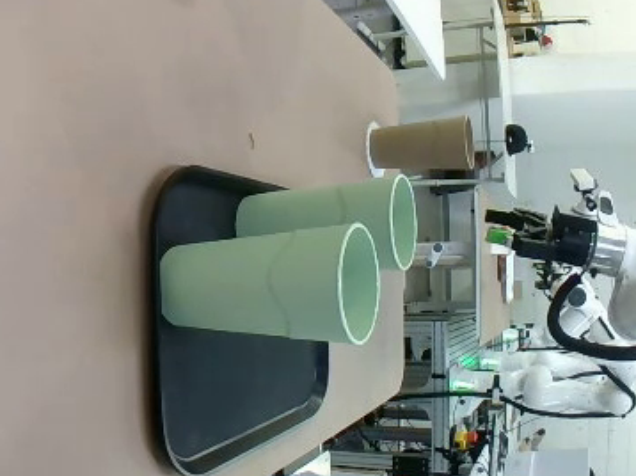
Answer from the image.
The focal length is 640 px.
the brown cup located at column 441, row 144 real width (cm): 8
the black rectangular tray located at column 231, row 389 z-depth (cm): 61
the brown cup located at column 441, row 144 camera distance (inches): 38
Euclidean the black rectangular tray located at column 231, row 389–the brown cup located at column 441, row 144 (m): 0.54
